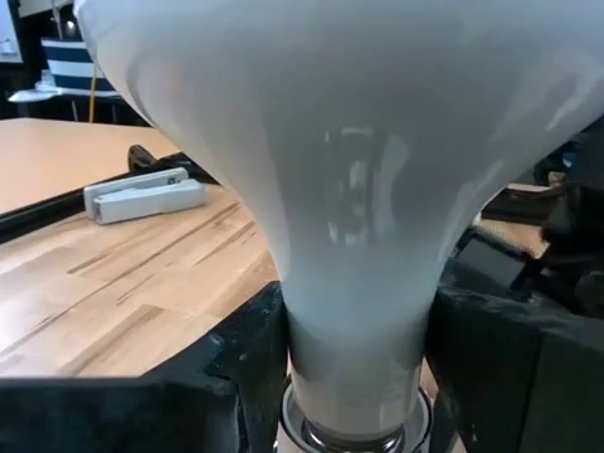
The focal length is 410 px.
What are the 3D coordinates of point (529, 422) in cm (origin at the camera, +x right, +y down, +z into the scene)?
(3.5, 3.0, 6.1)

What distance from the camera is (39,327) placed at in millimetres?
256

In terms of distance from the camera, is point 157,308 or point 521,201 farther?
point 521,201

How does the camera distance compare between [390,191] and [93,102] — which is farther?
[93,102]

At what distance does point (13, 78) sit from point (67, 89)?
1140 millimetres

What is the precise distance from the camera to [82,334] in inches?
9.93

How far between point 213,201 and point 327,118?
45.4cm

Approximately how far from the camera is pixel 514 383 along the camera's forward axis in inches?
2.55

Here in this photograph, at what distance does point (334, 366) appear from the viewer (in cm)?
8.8

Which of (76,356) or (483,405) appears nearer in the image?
(483,405)

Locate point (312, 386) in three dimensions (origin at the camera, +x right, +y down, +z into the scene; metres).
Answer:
(0.003, 0.038, 0.095)

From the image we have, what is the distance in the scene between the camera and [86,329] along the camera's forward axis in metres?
0.258

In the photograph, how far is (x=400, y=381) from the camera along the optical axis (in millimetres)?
93

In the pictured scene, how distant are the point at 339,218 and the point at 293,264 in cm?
1.7

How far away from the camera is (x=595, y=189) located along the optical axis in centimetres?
11.2

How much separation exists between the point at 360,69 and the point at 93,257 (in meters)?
0.356

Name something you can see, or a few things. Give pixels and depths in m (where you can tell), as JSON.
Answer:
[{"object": "frosted white lightbulb", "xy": [355, 164], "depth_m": 0.060}, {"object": "grey metal collar", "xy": [373, 449]}]

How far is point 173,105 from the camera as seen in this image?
0.062 meters
